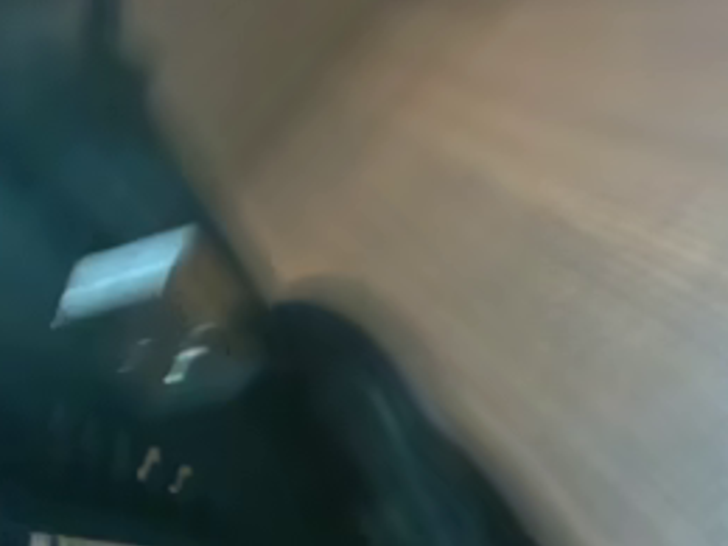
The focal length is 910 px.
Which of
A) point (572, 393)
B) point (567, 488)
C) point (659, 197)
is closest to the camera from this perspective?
point (567, 488)

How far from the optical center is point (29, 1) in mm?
132

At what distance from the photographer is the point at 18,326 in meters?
0.117

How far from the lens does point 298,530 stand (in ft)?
0.402

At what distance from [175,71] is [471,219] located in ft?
1.651

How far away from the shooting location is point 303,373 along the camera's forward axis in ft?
0.410

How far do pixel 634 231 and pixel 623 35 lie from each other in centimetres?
15.6

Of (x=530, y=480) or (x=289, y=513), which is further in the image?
(x=530, y=480)

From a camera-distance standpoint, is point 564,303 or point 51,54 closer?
point 51,54

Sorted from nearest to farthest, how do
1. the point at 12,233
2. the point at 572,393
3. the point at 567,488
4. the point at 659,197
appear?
the point at 12,233
the point at 567,488
the point at 572,393
the point at 659,197

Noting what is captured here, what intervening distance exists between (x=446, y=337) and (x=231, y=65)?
55.3cm

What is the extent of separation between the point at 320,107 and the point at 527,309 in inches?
18.67

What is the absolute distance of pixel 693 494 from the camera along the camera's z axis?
26.3 centimetres

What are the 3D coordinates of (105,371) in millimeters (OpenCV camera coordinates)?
(-34, 13, 119)

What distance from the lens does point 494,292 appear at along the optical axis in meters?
0.413

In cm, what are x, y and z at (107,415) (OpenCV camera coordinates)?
(-3.4, 1.9, 11.9)

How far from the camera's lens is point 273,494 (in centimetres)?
12.2

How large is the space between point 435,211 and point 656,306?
201 mm

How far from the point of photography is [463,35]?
0.657 metres

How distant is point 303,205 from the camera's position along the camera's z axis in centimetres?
68.5

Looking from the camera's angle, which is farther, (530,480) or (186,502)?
(530,480)

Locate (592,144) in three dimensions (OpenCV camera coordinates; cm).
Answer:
(10.8, -6.0, 43.3)
